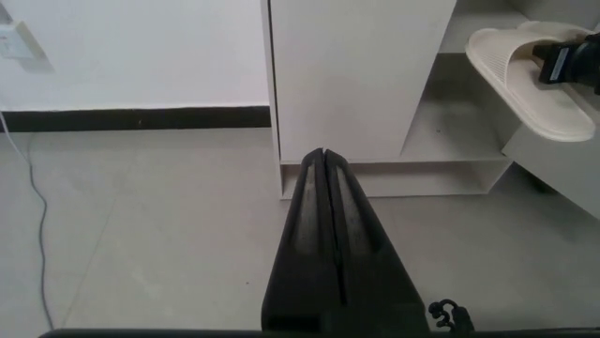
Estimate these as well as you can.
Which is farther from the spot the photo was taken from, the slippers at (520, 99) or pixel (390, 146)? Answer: pixel (390, 146)
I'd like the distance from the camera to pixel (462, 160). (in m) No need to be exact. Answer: 0.69 m
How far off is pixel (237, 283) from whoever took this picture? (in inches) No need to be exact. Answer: 27 in
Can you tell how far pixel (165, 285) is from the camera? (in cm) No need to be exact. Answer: 67 cm
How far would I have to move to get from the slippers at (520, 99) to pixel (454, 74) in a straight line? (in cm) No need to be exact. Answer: 50 cm
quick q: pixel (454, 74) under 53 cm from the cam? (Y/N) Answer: N
